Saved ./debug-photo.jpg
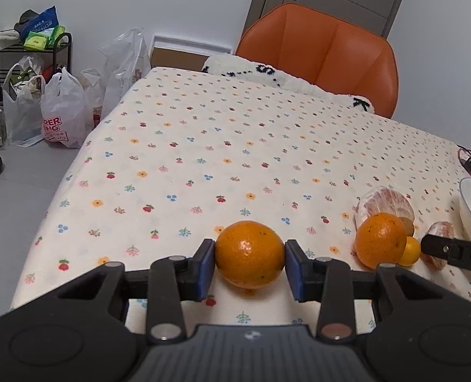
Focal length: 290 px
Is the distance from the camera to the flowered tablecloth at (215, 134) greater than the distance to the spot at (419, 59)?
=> nope
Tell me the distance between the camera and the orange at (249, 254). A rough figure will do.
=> approx. 140 millimeters
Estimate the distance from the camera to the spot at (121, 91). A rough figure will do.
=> approx. 1332 millimeters
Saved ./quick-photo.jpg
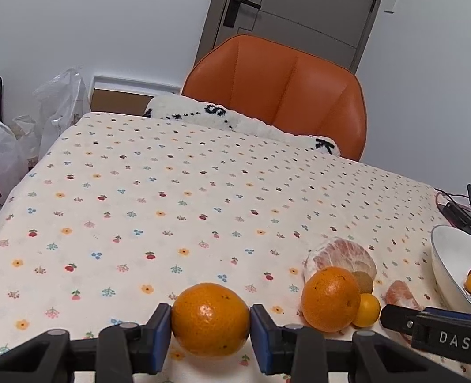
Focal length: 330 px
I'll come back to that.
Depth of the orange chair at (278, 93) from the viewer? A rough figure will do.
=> approx. 854 millimeters
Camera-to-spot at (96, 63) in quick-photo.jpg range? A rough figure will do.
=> approx. 1453 millimeters
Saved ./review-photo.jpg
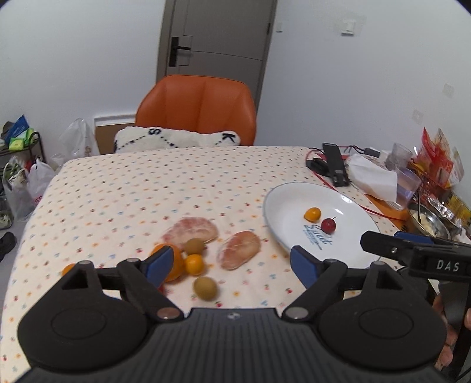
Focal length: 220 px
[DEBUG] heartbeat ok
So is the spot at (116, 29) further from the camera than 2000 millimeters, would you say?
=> nope
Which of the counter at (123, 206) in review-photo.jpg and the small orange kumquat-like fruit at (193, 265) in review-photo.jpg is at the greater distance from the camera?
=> the counter
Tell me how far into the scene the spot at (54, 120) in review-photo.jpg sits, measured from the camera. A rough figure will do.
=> approx. 1188 millimeters
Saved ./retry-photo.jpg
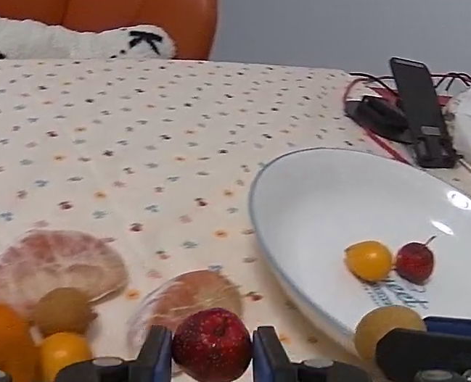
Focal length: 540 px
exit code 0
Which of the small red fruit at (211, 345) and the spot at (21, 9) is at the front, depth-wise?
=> the small red fruit at (211, 345)
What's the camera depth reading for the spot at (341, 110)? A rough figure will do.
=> approx. 562 millimeters
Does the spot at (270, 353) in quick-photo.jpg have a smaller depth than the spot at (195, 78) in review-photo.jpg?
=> yep
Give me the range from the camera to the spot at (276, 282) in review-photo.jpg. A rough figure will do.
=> approx. 256 millimeters
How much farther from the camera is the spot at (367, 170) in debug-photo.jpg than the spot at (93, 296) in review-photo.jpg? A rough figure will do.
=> 266 millimeters
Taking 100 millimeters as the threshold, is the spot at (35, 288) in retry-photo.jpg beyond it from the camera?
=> yep
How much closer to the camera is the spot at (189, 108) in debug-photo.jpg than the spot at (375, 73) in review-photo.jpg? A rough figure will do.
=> 434 millimeters
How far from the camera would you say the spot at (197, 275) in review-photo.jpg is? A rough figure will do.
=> approx. 248 millimeters
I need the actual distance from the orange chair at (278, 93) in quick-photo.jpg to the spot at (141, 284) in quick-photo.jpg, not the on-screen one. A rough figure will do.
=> approx. 754 millimeters
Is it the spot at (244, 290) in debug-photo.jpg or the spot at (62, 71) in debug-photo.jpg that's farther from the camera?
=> the spot at (62, 71) in debug-photo.jpg
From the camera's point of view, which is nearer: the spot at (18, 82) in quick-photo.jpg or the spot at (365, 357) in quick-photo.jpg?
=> the spot at (365, 357) in quick-photo.jpg
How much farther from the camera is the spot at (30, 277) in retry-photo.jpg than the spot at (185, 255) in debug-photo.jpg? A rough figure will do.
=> 58 millimeters
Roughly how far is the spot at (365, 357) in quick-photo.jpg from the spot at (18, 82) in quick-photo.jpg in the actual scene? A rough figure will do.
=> approx. 1844 millimeters
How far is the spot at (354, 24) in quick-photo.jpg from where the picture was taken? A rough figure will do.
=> approx. 1594 millimeters
